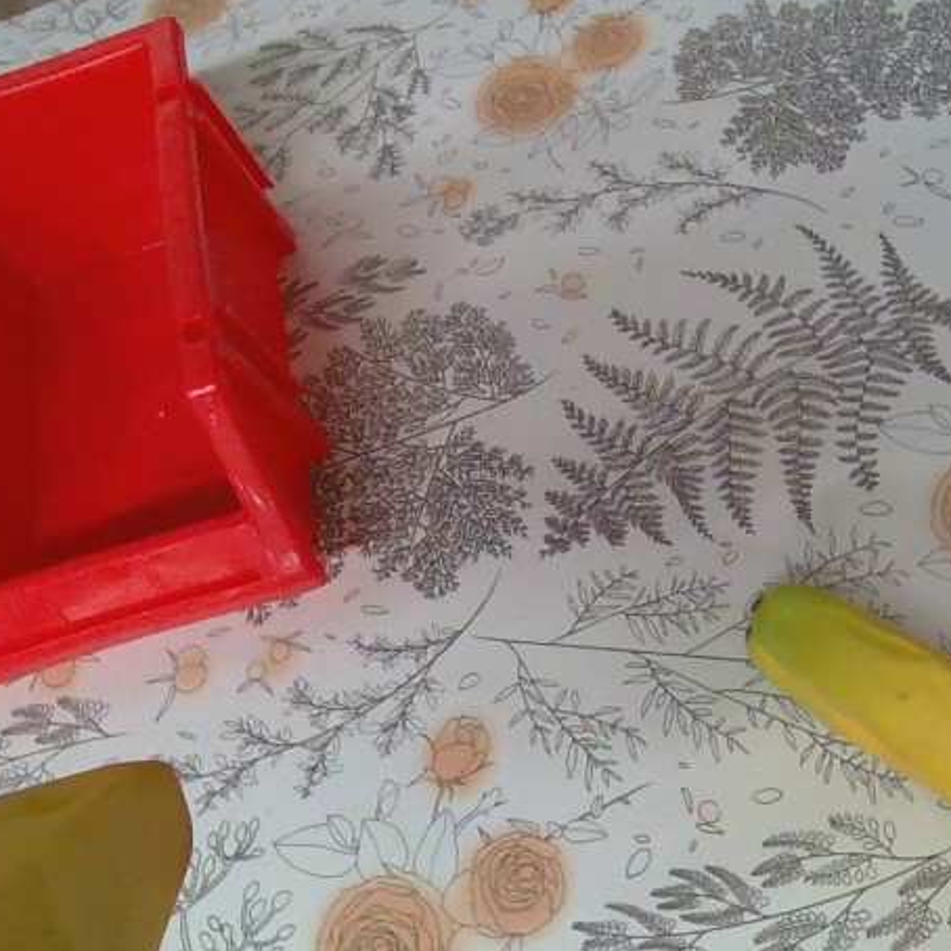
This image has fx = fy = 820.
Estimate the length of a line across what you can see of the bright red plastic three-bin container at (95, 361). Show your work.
Physical size ≈ 18.7 cm
Edges: (116, 36), (116, 639)
Apparent size = 639 - 36 = 603 px
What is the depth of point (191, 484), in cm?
28.1
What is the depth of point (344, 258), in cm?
31.1
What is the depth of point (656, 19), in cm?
33.2
